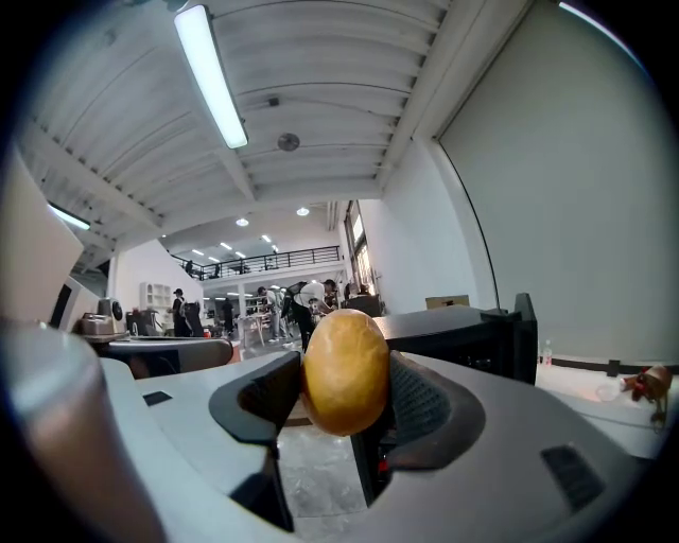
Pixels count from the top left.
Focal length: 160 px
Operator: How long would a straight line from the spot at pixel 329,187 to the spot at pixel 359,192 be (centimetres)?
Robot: 50.4 cm
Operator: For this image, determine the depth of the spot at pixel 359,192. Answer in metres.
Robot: 2.540 m
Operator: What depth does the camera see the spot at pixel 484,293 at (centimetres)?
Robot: 105.1 cm
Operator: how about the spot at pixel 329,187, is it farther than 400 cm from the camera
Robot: no
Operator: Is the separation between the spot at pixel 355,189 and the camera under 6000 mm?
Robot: yes
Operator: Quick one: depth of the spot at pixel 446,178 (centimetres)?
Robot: 128.6 cm
